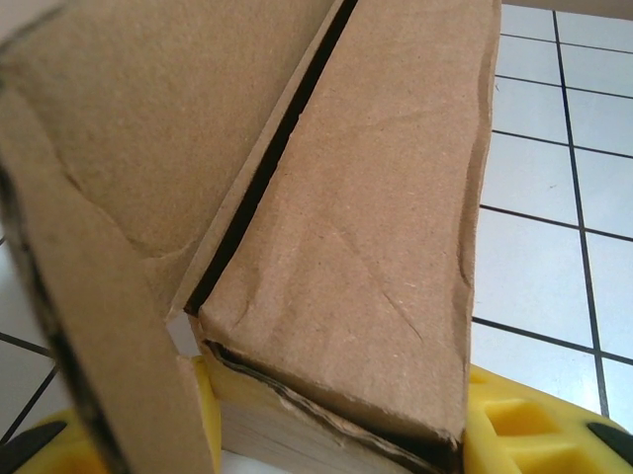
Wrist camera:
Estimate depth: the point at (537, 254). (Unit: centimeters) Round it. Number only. 27
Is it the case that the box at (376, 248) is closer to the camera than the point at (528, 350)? yes
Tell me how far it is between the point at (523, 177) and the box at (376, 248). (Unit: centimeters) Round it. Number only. 29
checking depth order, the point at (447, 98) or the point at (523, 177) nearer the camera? point at (447, 98)
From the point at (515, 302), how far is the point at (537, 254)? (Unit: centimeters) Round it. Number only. 5
